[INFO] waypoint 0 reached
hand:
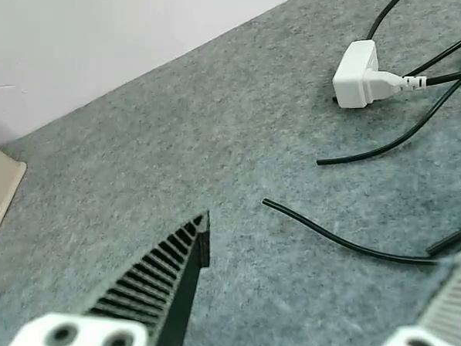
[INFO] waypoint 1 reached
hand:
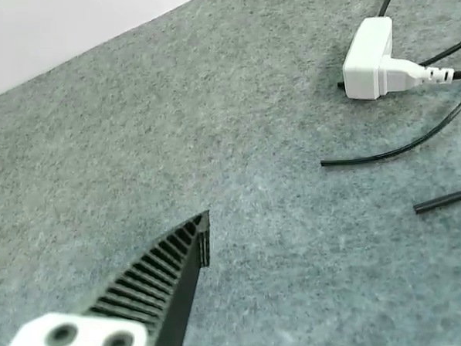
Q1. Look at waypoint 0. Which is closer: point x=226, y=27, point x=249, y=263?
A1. That would be point x=249, y=263.

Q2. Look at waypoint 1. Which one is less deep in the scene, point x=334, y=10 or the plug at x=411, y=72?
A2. It looks like the plug at x=411, y=72 is nearer.

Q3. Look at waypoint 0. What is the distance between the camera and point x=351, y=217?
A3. I'd estimate 223 millimeters.

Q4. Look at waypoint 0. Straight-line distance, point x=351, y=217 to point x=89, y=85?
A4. About 389 millimeters apart.

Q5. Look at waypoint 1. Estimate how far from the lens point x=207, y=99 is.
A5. The camera is 292 millimeters from point x=207, y=99.

